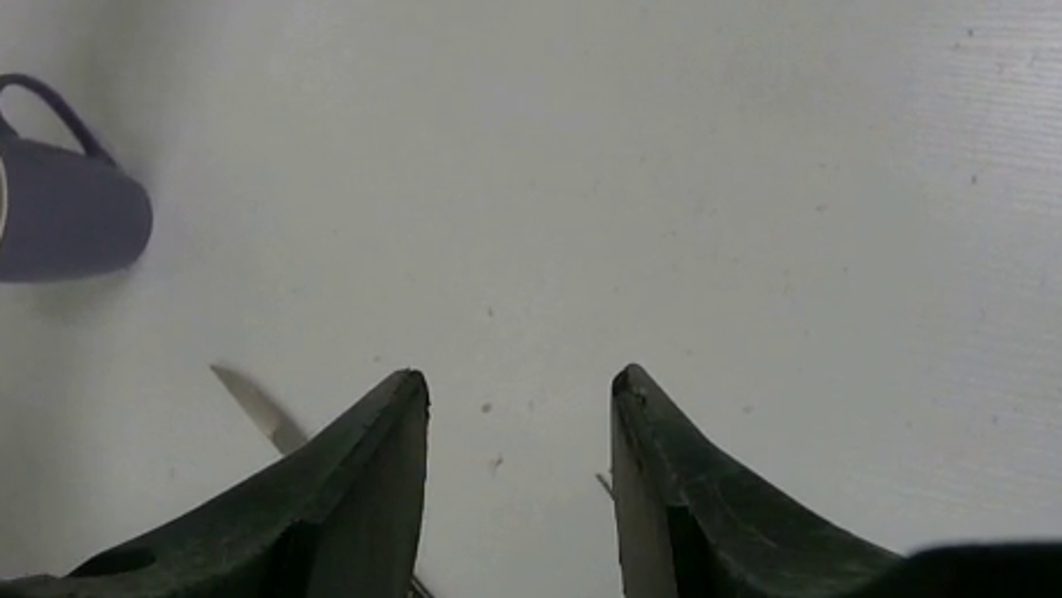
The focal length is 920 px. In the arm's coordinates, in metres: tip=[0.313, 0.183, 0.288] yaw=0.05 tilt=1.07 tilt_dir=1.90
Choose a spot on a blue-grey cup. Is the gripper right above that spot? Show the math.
Blue-grey cup: at (12, 207)
Going straight down, the gripper lands at: (826, 381)
Gap right in the image ≈ -0.393 m
Gap up in the image ≈ 0.095 m
Image right, in the arm's axes = (cos(yaw), sin(yaw)) = (cos(0.05), sin(0.05)) = (0.999, 0.050)
Image up, in the arm's axes = (-sin(yaw), cos(yaw)) = (-0.050, 0.999)
Move = gap right * image right + gap up * image up = -0.393 * (0.999, 0.050) + 0.095 * (-0.050, 0.999) = (-0.397, 0.075) m
Target = tip + move = (0.313, 0.183) + (-0.397, 0.075) = (-0.084, 0.258) m
Distance to move = sqrt((-0.397)^2 + 0.075^2) = 0.404 m
Lined up (within 0.02 m)? 0.404 >= 0.02, so no
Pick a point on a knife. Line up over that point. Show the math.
Knife: at (253, 399)
Going straight down, the gripper lands at: (826, 381)
Gap right in the image ≈ -0.315 m
Gap up in the image ≈ -0.007 m
Image right, in the arm's axes = (cos(yaw), sin(yaw)) = (cos(0.05), sin(0.05)) = (0.999, 0.050)
Image up, in the arm's axes = (-sin(yaw), cos(yaw)) = (-0.050, 0.999)
Move = gap right * image right + gap up * image up = -0.315 * (0.999, 0.050) + (-0.007) * (-0.050, 0.999) = (-0.314, -0.023) m
Target = tip + move = (0.313, 0.183) + (-0.314, -0.023) = (-0.001, 0.160) m
Distance to move = sqrt((-0.314)^2 + (-0.023)^2) = 0.315 m
Lined up before the move (within 0.02 m)? 0.315 >= 0.02, so no
